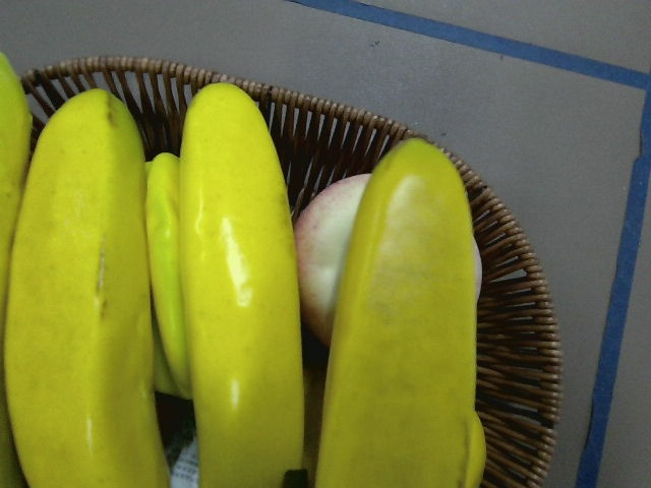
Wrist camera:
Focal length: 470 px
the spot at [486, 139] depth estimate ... 25.8 centimeters
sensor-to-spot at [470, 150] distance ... 25.7 centimeters
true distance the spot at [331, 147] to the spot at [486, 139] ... 9.3 centimeters
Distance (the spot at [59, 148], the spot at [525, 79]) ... 23.5 centimeters
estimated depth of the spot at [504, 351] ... 21.5 centimeters
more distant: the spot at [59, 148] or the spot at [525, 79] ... The spot at [525, 79]
